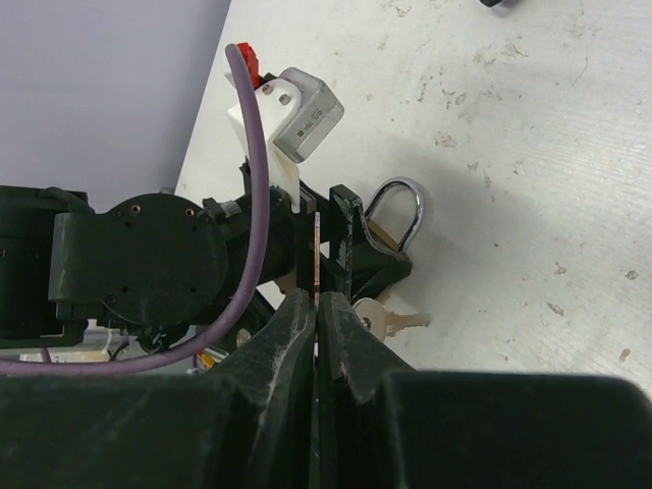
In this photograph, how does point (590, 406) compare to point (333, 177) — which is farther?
point (333, 177)

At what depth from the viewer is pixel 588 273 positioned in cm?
25.6

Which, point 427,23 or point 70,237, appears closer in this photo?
point 70,237

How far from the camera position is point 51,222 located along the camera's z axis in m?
0.22

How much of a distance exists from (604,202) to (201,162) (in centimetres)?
54.6

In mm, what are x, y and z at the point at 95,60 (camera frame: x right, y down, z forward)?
(-328, -261, 622)

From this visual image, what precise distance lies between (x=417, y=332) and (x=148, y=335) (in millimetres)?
199

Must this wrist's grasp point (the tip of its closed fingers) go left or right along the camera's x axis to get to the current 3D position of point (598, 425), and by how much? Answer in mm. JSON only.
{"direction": "right", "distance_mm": 23}

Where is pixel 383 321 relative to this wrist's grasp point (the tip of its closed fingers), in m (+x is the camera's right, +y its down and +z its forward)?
(0.045, 0.037, 0.168)

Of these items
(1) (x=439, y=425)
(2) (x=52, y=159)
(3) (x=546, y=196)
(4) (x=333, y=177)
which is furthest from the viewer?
(2) (x=52, y=159)

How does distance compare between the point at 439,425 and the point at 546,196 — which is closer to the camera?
the point at 439,425

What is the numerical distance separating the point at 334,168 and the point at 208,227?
0.761 ft

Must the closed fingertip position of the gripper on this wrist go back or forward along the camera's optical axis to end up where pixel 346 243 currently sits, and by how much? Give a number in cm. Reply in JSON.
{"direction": "forward", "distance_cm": 11.6}

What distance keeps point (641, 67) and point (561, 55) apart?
0.05 meters

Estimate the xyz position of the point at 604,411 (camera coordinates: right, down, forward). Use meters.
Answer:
(0.020, 0.012, 0.032)

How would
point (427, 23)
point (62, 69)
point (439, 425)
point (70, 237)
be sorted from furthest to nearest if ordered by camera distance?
point (62, 69) > point (427, 23) > point (70, 237) > point (439, 425)

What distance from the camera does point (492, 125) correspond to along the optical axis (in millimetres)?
311

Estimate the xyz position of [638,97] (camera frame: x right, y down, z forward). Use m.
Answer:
(0.175, -0.083, 0.246)

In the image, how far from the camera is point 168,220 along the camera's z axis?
220mm

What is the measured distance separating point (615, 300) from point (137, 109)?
0.68 m

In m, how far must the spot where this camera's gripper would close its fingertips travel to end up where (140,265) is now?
0.11

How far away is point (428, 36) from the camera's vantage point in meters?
0.36

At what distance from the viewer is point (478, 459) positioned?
3.0 centimetres

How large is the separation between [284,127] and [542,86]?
6.97 inches

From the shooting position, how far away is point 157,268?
216mm

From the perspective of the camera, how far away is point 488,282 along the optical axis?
30.1cm

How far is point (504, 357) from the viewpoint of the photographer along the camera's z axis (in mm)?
288
